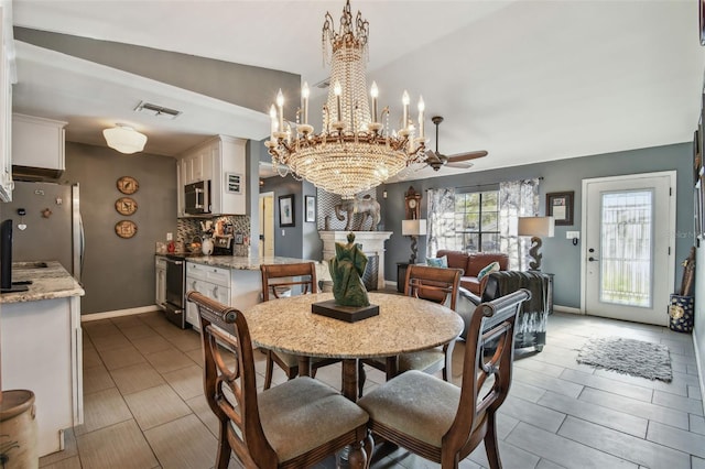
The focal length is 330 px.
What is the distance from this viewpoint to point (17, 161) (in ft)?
10.4

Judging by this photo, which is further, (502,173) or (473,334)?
(502,173)

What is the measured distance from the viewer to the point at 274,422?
4.07 ft

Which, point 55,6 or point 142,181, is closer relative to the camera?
point 55,6

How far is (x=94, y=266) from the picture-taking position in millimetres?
4348

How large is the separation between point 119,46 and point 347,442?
293 centimetres

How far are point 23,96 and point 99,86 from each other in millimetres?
752

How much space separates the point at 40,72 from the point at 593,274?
6.52 metres

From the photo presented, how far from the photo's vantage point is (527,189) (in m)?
5.42

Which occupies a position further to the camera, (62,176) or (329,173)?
(62,176)

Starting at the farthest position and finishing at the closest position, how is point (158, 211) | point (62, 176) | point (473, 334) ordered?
point (158, 211)
point (62, 176)
point (473, 334)

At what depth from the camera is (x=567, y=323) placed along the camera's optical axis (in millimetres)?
4418

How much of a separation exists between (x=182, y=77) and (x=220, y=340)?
2431 millimetres

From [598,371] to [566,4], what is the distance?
2.97m

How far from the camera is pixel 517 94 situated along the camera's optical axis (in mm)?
3545

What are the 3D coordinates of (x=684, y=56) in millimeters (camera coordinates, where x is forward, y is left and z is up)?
(2686, -2733, 1464)

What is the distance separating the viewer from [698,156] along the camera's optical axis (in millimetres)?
2865

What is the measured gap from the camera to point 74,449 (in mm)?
1840

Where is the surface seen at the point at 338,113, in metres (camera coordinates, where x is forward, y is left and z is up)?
(1.69, 0.07, 0.63)

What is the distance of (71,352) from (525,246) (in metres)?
5.76

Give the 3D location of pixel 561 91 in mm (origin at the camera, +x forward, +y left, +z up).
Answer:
(3410, -2181, 1490)

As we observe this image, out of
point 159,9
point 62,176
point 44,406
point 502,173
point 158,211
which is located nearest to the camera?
point 44,406

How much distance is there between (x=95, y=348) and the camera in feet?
10.9
